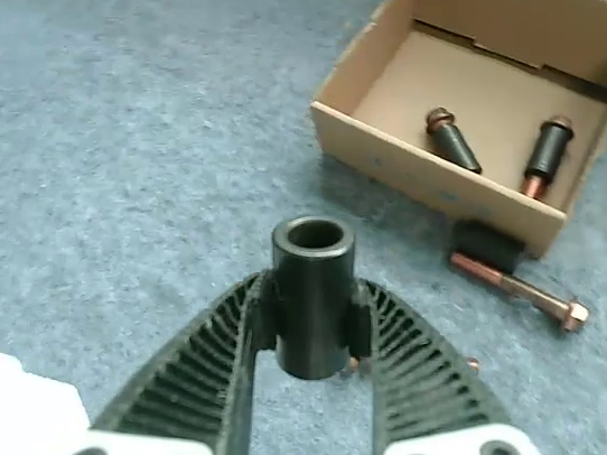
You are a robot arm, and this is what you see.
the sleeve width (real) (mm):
23
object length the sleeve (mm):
38
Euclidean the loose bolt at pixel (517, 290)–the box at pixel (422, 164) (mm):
84
